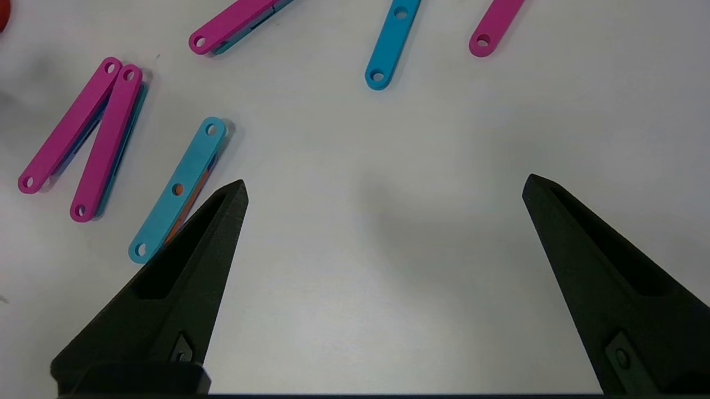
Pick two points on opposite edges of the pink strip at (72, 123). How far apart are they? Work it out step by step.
True size ≈ 12.9 cm
Opposite edges: (23, 192), (119, 60)
Apparent size = √((119 − 23)² + (192 − 60)²) = 163 px
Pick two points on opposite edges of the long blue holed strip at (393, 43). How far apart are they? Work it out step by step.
True size ≈ 2.0 cm
Opposite edges: (378, 37), (403, 47)
Apparent size = √((403 − 378)² + (47 − 37)²) = 27 px
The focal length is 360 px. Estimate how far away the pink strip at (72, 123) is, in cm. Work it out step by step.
Distance = focal length × true size ÷ apparent size = 360 × 12.9 ÷ 163 = 28.5 cm
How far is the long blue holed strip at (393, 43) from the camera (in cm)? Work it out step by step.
Distance = focal length × true size ÷ apparent size = 360 × 2.0 ÷ 27 = 26.7 cm
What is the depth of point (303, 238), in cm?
25.0
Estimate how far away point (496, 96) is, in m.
0.244
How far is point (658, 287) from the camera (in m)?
0.076
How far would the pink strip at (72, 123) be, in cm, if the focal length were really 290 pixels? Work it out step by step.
Distance = focal length × true size ÷ apparent size = 290 × 12.9 ÷ 163 = 23.0 cm
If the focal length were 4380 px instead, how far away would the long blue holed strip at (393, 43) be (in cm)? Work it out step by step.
Distance = focal length × true size ÷ apparent size = 4380 × 2.0 ÷ 27 = 324.4 cm
